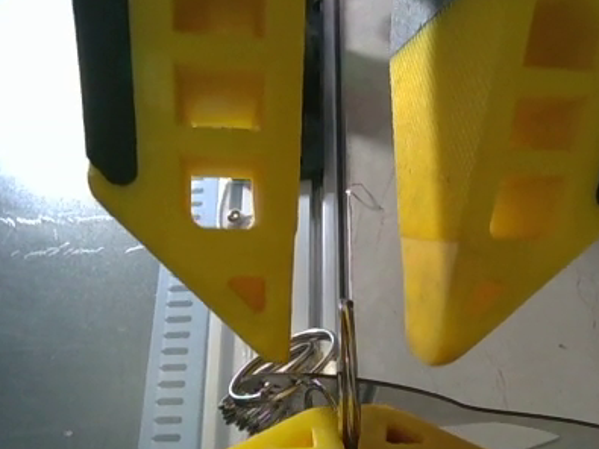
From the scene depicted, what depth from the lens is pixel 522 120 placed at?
0.081 metres

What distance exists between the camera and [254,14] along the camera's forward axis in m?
0.072

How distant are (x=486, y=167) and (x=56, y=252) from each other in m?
0.430

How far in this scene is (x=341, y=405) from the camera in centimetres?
8.7

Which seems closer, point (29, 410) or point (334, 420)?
point (334, 420)

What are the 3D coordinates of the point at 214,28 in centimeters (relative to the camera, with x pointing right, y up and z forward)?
(-1.0, 2.4, 7.5)

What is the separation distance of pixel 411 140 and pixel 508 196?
0.024 m

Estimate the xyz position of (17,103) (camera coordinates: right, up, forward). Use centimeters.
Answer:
(-24.0, 10.3, 52.4)

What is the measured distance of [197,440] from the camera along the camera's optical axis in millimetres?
382

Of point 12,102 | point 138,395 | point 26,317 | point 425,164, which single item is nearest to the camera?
point 425,164

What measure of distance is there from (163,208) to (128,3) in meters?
0.025

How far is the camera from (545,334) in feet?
1.190

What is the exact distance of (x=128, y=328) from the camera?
0.421m

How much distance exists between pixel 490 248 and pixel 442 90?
0.087 feet

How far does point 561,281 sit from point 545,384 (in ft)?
0.221

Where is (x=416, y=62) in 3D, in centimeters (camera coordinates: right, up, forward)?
(2.1, 2.9, 10.5)

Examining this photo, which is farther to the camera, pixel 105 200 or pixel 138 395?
pixel 138 395

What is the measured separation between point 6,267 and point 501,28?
459 mm

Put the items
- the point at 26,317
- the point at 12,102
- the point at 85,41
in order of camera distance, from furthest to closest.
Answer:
1. the point at 12,102
2. the point at 26,317
3. the point at 85,41

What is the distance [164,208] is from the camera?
77mm

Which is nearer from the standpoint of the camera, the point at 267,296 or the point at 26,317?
the point at 267,296

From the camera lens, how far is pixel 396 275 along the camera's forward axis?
0.397m

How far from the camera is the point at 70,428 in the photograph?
1.314 feet
